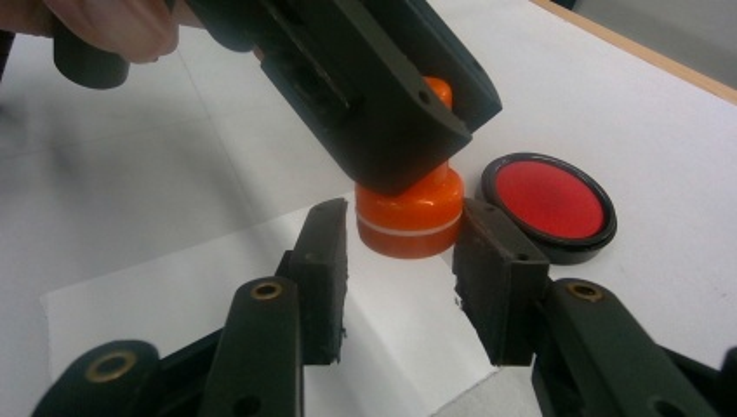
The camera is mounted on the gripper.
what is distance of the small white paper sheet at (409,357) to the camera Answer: 141 millimeters.
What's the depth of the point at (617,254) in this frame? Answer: 187 millimeters.
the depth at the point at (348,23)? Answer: 85 millimeters.
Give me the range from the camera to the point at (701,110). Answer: 297 millimeters.
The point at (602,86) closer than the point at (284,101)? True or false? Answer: False.
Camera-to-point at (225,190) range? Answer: 189 millimeters.
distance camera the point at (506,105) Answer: 273 millimeters.
